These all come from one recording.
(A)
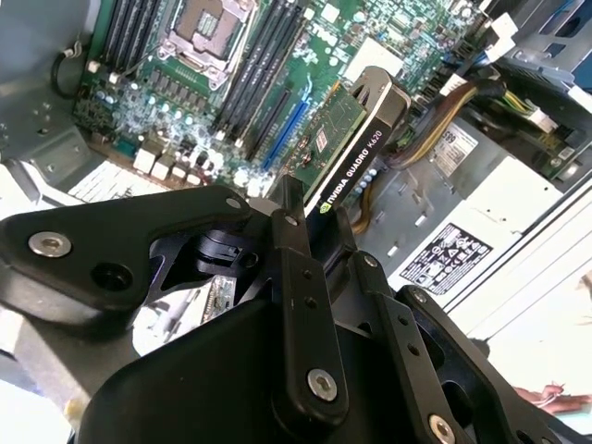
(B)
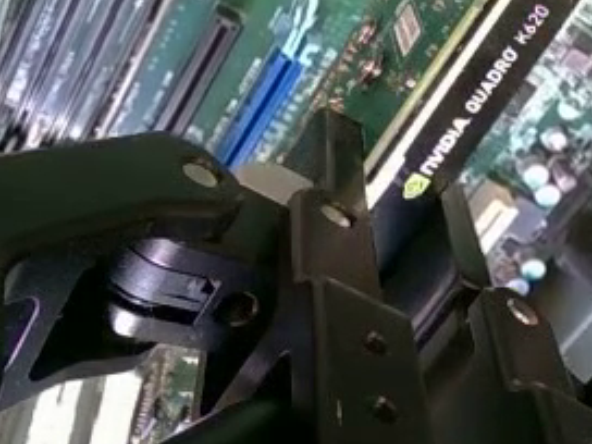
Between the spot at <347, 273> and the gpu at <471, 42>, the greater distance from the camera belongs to the gpu at <471, 42>.
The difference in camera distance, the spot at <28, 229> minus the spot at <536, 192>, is -187 mm.
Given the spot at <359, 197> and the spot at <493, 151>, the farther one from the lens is the spot at <493, 151>.
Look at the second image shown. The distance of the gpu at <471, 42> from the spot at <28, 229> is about 71 mm.
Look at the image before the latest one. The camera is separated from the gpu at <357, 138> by 136 mm.
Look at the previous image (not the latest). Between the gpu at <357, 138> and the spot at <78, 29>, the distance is 331 mm.
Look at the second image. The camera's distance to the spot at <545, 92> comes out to 259 mm.
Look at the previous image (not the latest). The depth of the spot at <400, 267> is 315 mm.
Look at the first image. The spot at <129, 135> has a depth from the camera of 400 mm.
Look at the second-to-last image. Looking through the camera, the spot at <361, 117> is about 136 mm away.
